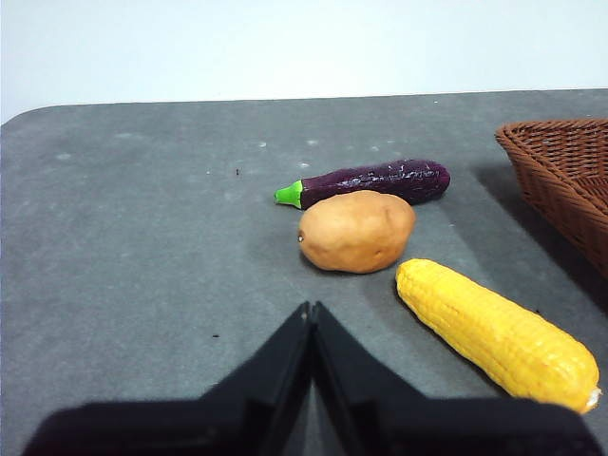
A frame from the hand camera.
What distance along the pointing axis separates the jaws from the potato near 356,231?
16.7 centimeters
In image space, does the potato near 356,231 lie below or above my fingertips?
above
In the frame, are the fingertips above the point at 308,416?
yes
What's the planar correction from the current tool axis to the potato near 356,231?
right by 3.2 centimeters, then down by 3.5 centimeters
